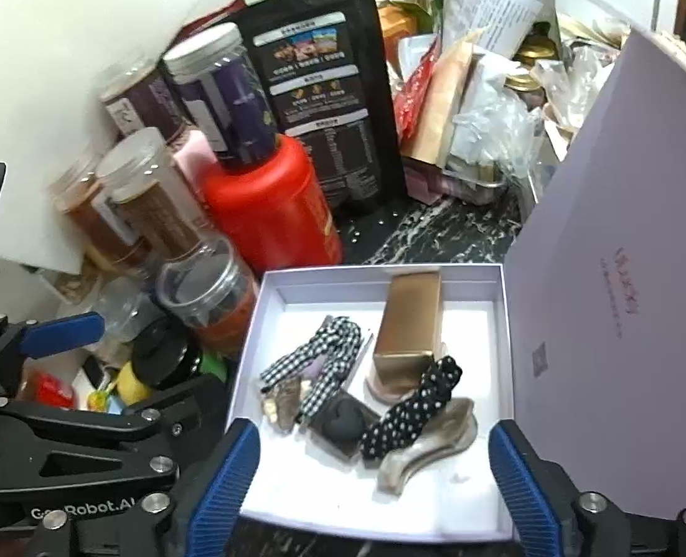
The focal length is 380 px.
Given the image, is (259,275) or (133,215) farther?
(259,275)

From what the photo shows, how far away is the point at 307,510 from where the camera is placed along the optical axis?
27.8cm

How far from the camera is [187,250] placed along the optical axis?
308 millimetres

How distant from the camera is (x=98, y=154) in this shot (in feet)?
0.880

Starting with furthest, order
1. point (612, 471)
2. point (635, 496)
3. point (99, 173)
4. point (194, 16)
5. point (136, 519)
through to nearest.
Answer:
point (194, 16) → point (99, 173) → point (612, 471) → point (635, 496) → point (136, 519)

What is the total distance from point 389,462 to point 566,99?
42.3 cm

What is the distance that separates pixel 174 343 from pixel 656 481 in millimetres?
357

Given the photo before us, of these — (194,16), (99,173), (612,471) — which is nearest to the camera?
(612,471)

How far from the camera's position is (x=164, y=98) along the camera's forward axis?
30.7 centimetres

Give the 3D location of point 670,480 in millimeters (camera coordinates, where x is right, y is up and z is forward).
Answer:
(109, -65, 80)

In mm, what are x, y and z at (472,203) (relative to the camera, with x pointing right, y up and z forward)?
(150, 91, 429)

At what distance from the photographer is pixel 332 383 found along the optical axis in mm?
304

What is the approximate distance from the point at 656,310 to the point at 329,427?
23.4 cm

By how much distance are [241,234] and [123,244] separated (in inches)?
4.33

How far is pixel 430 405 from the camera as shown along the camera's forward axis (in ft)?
0.787

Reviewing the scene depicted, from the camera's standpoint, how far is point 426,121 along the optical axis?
38.5 cm

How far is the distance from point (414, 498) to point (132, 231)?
0.327 meters

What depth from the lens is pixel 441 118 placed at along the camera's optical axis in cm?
37.4

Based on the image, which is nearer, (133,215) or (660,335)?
(660,335)

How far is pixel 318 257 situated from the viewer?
1.236 ft

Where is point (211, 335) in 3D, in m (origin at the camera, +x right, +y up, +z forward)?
(-0.122, -0.050, 0.339)

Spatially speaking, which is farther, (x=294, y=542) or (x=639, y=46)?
(x=294, y=542)

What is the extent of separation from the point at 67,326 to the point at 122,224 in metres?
0.099
